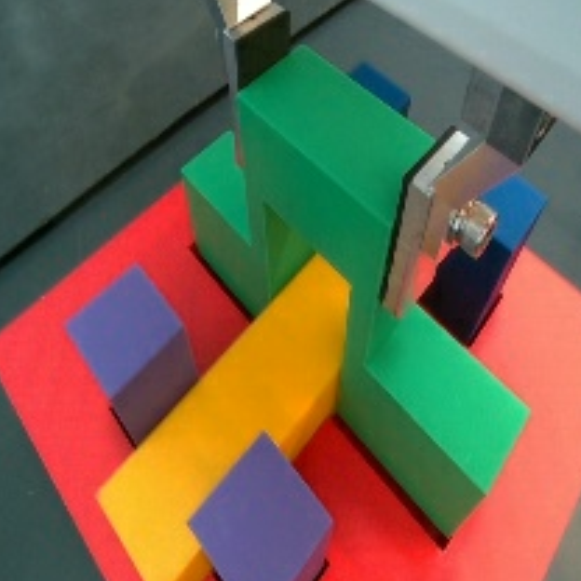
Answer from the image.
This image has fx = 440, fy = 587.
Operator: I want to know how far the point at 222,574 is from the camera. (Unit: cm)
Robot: 11.7 centimeters
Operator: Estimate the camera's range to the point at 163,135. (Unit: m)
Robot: 0.359 meters
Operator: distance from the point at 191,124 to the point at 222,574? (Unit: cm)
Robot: 30.1 centimeters
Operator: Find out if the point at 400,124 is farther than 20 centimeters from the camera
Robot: no
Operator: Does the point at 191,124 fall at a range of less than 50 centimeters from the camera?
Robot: yes
